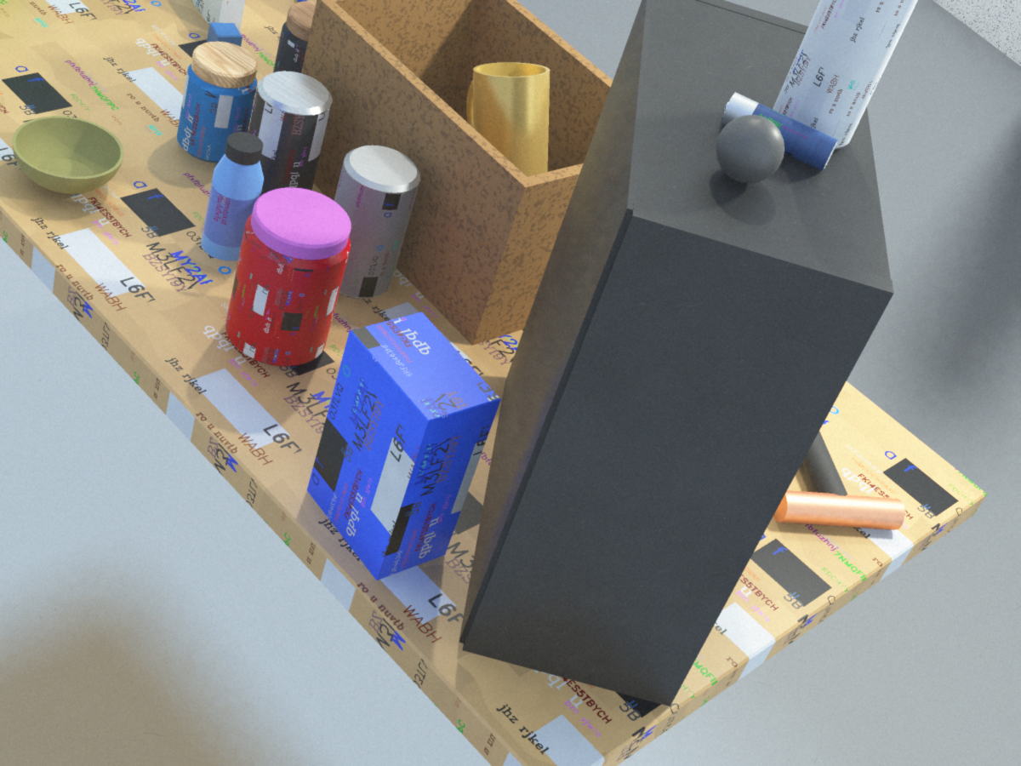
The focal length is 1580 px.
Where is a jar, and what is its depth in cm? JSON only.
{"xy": [216, 99], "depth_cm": 142.9}
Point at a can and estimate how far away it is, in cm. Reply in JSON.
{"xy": [290, 128], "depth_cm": 137.1}
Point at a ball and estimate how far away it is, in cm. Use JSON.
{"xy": [750, 149], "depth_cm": 91.3}
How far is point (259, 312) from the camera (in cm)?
125.3
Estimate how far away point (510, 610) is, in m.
1.09
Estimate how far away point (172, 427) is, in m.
2.12
